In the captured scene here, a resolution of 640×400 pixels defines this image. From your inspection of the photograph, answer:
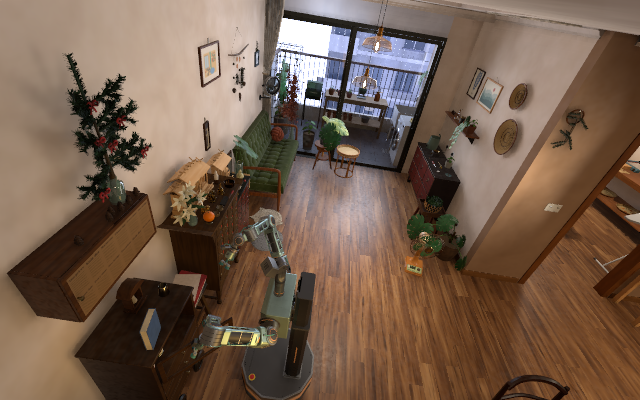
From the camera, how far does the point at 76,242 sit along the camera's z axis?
1324mm

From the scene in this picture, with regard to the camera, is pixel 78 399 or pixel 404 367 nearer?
pixel 78 399

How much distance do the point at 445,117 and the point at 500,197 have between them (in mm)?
2317

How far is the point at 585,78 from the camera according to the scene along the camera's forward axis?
2361 millimetres

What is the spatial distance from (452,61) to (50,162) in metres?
4.990

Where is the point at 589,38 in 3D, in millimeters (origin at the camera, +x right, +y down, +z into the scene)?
(2179, -1306, 2384)

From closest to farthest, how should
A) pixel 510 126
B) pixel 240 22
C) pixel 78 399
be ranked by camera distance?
pixel 78 399, pixel 510 126, pixel 240 22

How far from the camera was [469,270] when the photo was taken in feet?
12.043

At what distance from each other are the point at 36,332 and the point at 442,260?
12.637 ft

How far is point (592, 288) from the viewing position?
384.4 centimetres

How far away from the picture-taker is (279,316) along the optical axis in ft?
5.596

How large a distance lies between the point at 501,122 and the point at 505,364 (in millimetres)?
2558

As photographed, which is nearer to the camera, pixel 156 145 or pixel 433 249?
pixel 156 145

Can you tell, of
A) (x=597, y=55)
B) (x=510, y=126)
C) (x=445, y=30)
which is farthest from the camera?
(x=445, y=30)

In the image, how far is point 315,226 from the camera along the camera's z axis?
4.066 m

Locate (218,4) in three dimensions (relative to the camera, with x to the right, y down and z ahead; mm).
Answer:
(-945, -1820, 2745)

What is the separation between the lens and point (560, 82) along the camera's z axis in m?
2.615

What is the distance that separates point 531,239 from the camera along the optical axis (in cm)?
332.4

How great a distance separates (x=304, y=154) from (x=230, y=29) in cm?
281.5

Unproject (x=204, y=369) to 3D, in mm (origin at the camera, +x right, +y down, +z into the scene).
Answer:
(-948, 1391, 2420)

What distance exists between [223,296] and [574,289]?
14.169ft

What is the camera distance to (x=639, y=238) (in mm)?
4995

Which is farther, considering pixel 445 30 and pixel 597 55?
pixel 445 30
